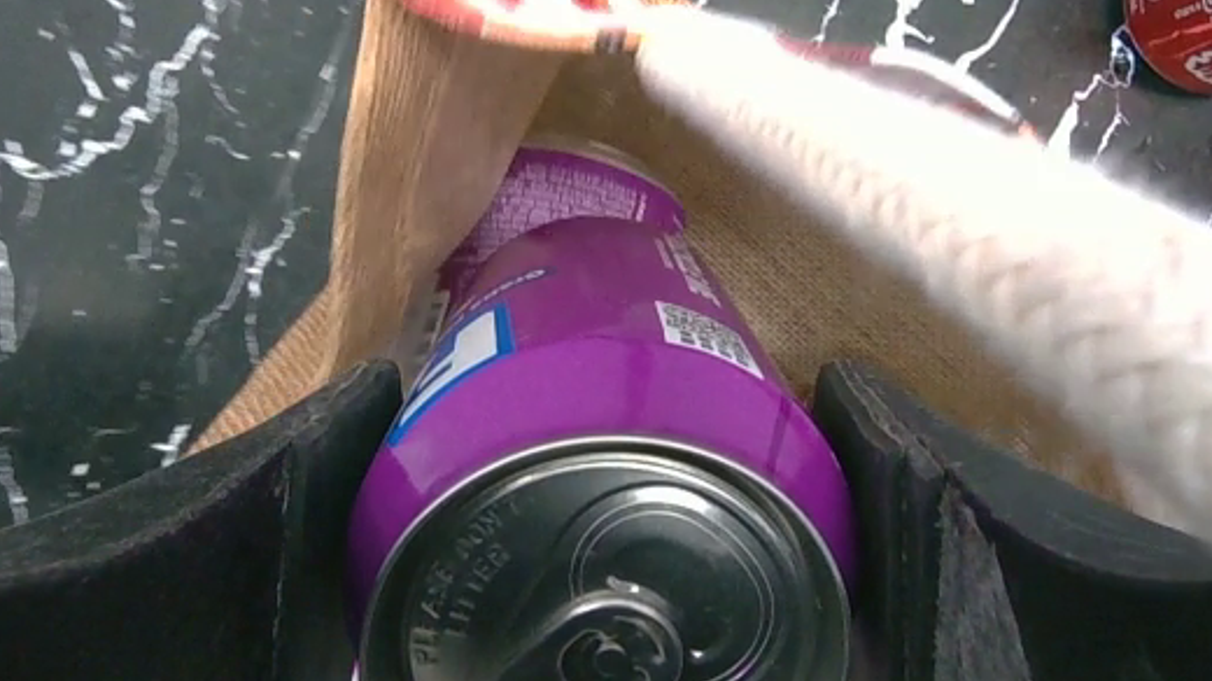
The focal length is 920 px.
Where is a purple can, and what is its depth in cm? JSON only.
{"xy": [604, 544], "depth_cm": 9.6}
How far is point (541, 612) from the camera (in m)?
0.096
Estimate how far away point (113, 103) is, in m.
0.303
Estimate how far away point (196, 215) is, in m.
0.305
